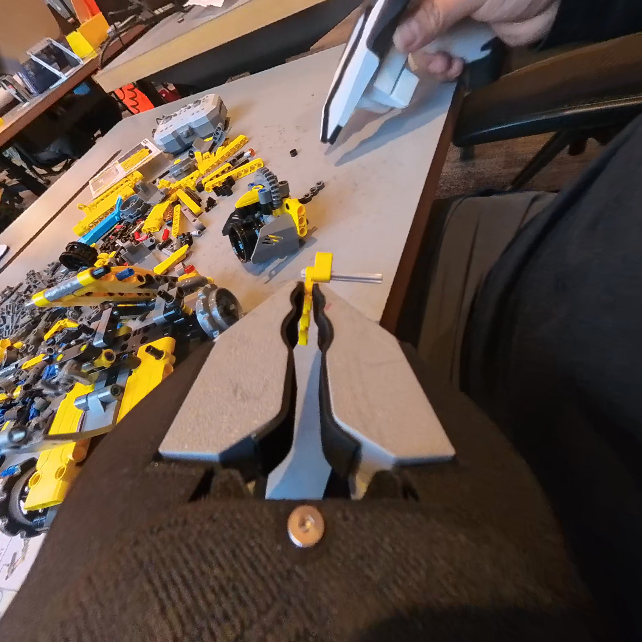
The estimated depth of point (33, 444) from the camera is 0.12 meters.
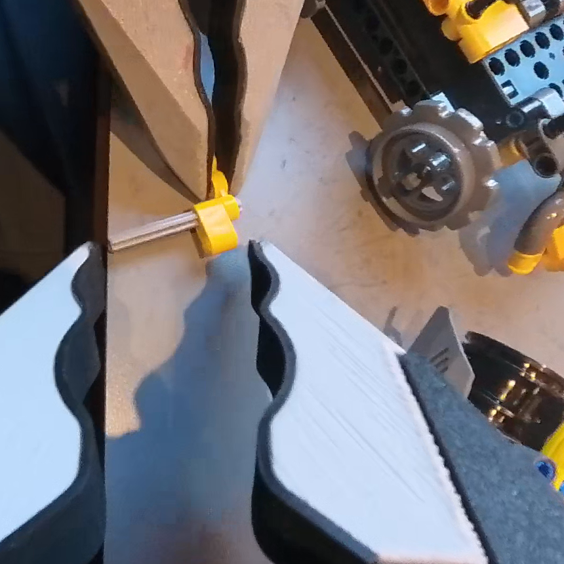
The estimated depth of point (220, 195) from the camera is 0.15 meters.
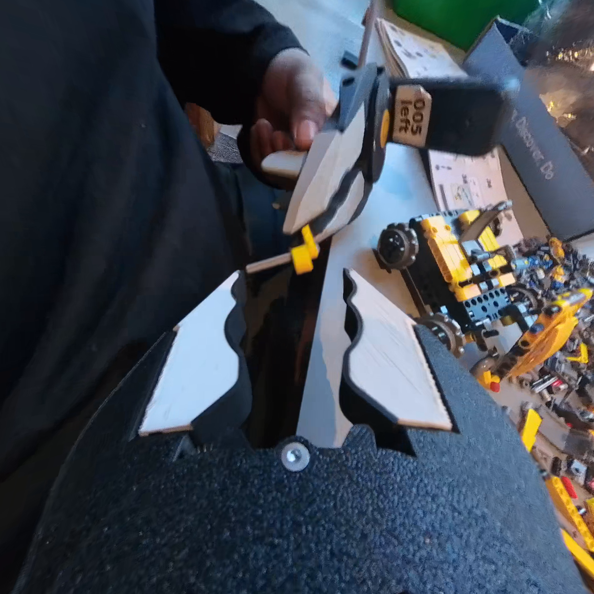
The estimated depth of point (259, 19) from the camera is 0.20 meters.
